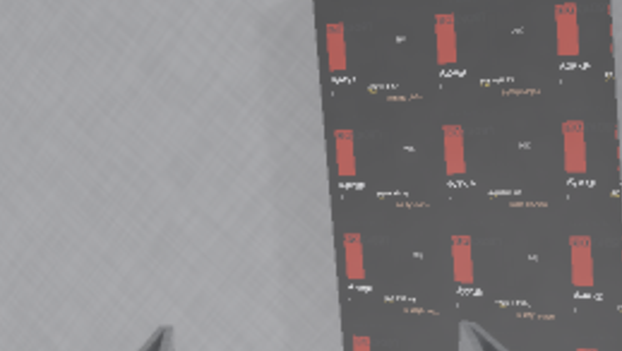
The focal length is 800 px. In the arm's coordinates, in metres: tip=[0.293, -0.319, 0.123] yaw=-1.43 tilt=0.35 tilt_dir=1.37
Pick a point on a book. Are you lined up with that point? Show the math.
Book: at (476, 157)
Spot straight below the gripper: (436, 155)
Error right in the picture: about 0.019 m
Error up in the picture: about 0.000 m
Picture right, in the arm's axes = (cos(yaw), sin(yaw)) = (cos(-1.43), sin(-1.43)) = (0.140, -0.990)
Picture up, in the arm's axes = (-sin(yaw), cos(yaw)) = (0.990, 0.140)
Move = error right * picture right + error up * picture up = 0.019 * (0.140, -0.990) + 0.000 * (0.990, 0.140) = (0.003, -0.019) m
Target = tip + move = (0.293, -0.319) + (0.003, -0.019) = (0.296, -0.338) m
Length of the move = sqrt(0.003^2 + (-0.019)^2) = 0.019 m
Lined up (within 0.02 m)? 0.019 < 0.02, so yes
